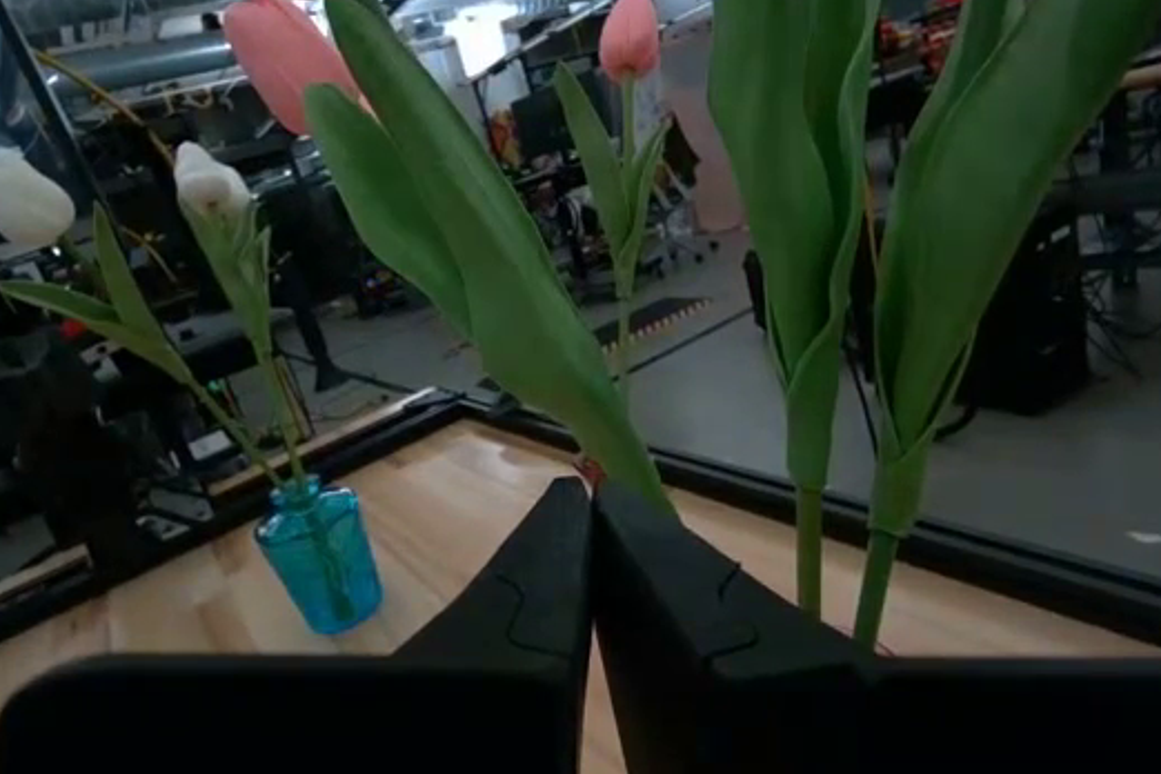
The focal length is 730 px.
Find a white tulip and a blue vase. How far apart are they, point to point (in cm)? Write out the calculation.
White tulip: pixel (25, 205), depth ~ 33.9 cm
Blue vase: pixel (312, 539), depth ~ 46.8 cm
Difference in the image plane ~ 21.0 cm
Depth difference = 46.8 - 33.9 = 12.9 cm
Straight-line distance = sqrt(difference in the image plane**2 + depth difference**2) = sqrt(21.0**2 + 12.9**2) = 24.6 cm
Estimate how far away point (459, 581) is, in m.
0.489
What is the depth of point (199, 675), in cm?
3.4
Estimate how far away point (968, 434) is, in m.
2.065
